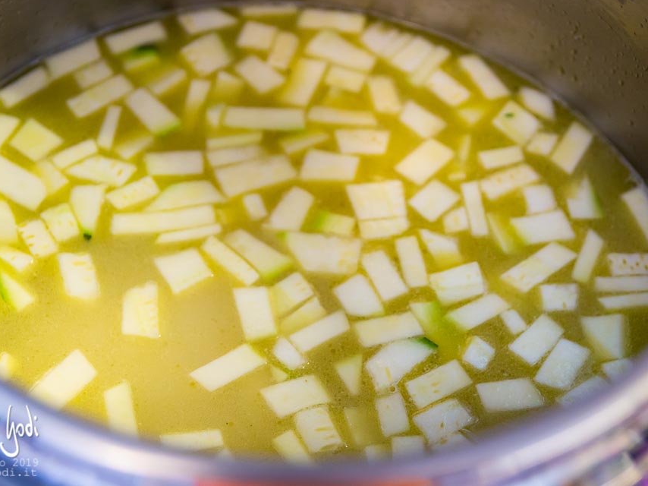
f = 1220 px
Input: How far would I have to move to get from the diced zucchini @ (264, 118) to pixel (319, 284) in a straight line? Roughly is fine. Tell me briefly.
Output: Straight line: 5cm.
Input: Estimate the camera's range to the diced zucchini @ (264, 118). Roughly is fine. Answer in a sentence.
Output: I'd say 31cm.
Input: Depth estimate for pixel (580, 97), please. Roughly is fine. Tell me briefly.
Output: Roughly 32cm from the viewpoint.
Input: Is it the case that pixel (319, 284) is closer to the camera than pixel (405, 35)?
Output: yep
